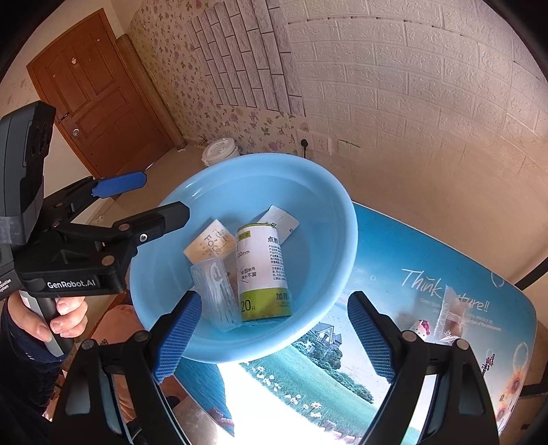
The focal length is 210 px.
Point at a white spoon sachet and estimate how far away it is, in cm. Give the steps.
Location: (279, 218)
Opposite edges: (266, 211), (291, 233)
Apparent span = sqrt((291 - 266)^2 + (233 - 211)^2) = 33 px
True span ≈ 5.1 cm
Distance = focal length * true span / apparent span = 210 * 5.1 / 33 = 32.5 cm
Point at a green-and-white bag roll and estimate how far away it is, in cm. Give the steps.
Location: (262, 264)
Opposite edges: (237, 274), (284, 268)
Apparent span = sqrt((284 - 237)^2 + (274 - 268)^2) = 47 px
True span ≈ 4.4 cm
Distance = focal length * true span / apparent span = 210 * 4.4 / 47 = 19.7 cm
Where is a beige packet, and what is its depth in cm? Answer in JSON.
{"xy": [211, 242], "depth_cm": 26.1}
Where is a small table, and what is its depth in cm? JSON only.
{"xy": [428, 253], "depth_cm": 23.4}
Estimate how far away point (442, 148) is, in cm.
43.7
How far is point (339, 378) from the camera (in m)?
0.180
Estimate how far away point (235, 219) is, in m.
0.330
